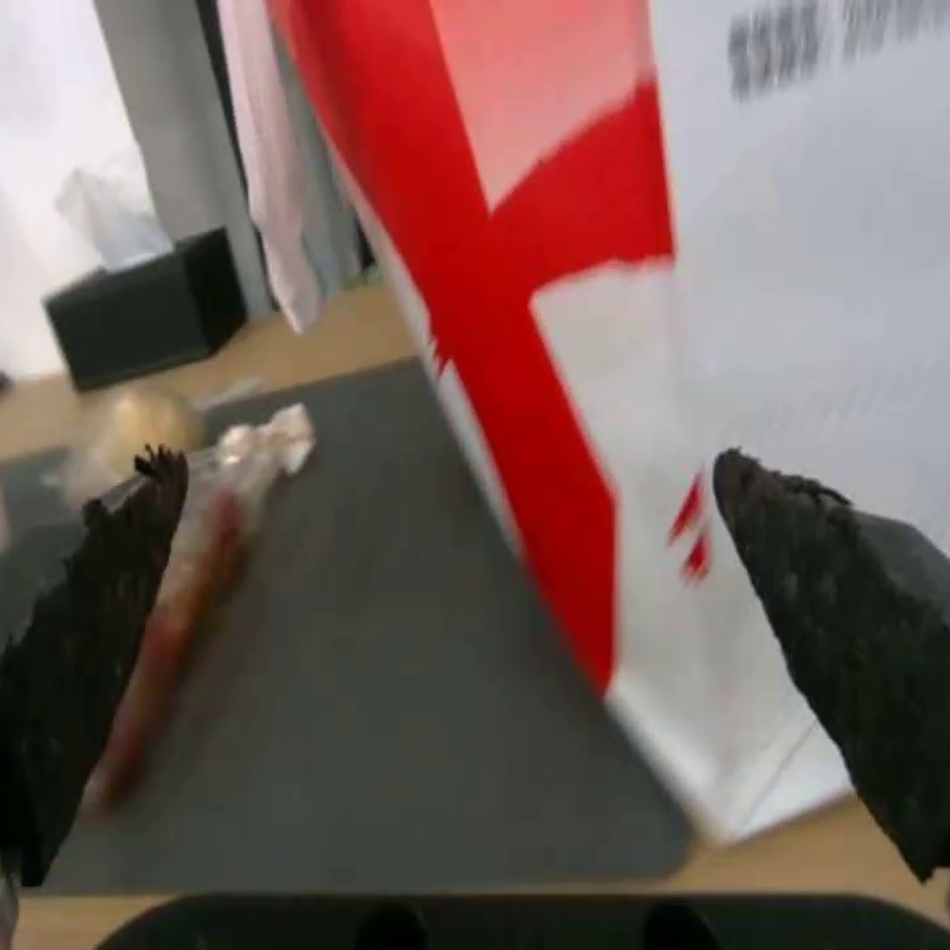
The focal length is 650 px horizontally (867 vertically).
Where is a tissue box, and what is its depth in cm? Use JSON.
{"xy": [158, 314], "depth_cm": 76.8}
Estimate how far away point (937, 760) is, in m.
0.079
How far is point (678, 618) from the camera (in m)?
0.181
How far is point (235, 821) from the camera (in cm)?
26.6
